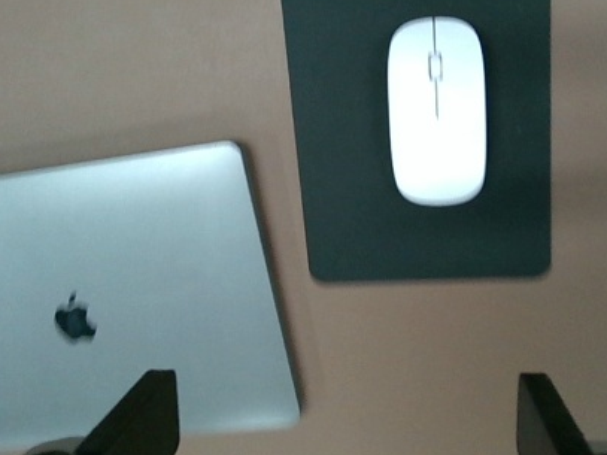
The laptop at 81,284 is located 319 millimetres from the end effector's fingertips.
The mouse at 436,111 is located 216 millimetres from the end effector's fingertips.
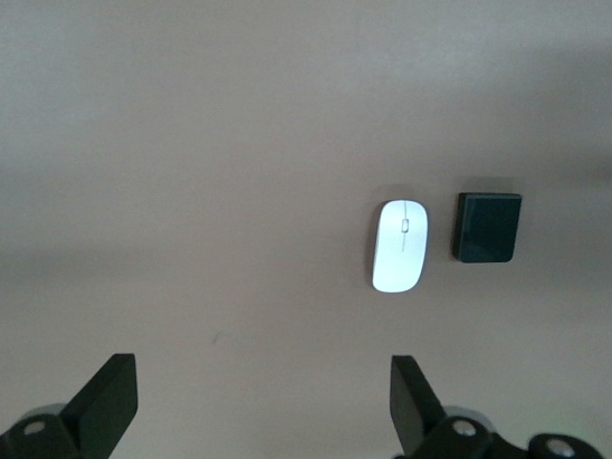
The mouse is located 356 millimetres from the end effector's fingertips.
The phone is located 432 millimetres from the end effector's fingertips.
